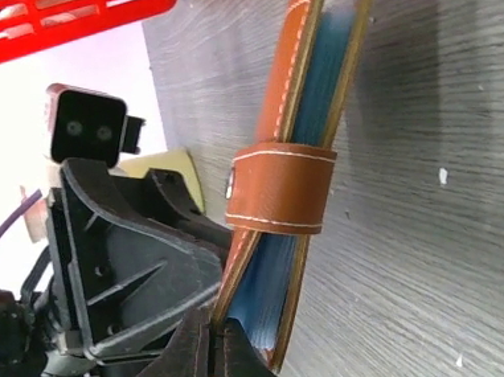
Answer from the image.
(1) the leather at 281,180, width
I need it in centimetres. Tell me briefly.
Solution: The leather at 281,180 is approximately 2.4 centimetres in width.
